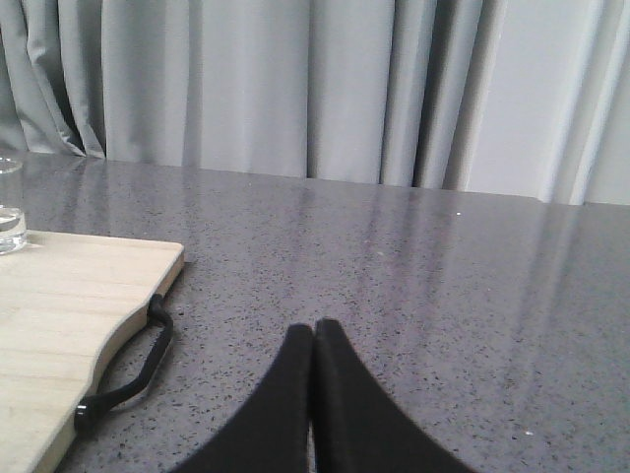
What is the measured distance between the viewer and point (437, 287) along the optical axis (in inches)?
16.06

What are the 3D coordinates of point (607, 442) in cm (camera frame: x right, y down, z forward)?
(15.0, 11.3, 25.2)

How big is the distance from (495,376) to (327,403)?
247mm

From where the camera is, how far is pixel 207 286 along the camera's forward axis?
0.37m

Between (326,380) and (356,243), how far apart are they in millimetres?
402

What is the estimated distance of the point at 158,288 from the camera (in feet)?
1.07

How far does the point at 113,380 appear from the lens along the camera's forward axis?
0.849 ft

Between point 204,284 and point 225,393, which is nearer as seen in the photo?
point 225,393

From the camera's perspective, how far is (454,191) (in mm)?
734

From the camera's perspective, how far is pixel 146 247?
0.38m

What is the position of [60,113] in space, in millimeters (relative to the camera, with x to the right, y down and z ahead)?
(-361, -157, 679)

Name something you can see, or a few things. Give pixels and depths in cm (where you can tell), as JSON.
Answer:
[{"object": "beaker", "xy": [11, 207]}, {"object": "black strap", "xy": [147, 374], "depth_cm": 24.9}]

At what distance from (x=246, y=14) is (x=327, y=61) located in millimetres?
124

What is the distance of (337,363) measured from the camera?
0.09 meters

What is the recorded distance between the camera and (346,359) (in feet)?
0.31

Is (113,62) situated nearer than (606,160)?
Yes

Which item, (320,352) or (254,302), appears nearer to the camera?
(320,352)

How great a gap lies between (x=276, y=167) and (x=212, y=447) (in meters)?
0.66
